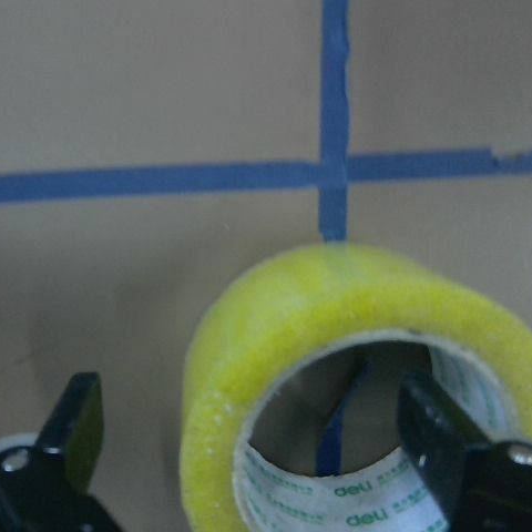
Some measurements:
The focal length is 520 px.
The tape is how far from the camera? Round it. 0.13 meters
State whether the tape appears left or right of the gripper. right
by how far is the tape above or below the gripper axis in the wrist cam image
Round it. 0.03 meters up
